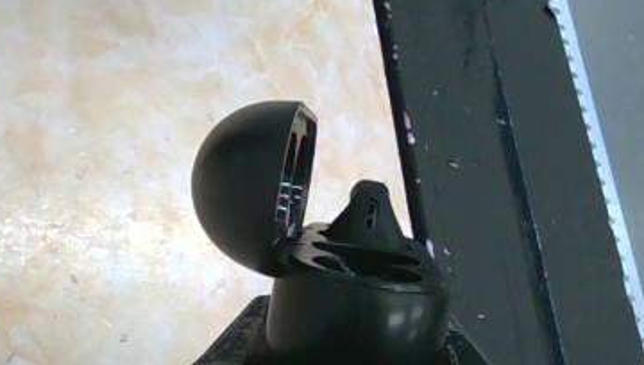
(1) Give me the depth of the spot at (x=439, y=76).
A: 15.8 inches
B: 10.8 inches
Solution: A
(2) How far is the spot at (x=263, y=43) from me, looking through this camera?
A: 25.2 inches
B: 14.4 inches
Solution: B
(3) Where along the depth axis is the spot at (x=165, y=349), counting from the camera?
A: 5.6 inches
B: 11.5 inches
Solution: B
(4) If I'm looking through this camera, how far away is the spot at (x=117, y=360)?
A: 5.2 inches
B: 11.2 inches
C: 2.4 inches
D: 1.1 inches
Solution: B
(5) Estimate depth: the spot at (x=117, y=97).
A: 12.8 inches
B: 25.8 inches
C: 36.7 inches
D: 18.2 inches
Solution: A
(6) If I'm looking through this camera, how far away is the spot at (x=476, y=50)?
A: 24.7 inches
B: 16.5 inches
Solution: B
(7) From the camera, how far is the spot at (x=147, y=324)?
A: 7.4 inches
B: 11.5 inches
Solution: B
